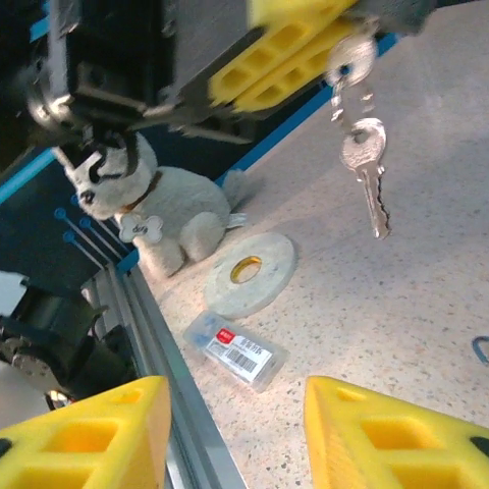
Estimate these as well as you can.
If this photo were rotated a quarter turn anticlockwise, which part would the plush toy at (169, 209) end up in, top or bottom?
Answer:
bottom
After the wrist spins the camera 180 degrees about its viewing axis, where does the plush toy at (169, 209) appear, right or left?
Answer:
right
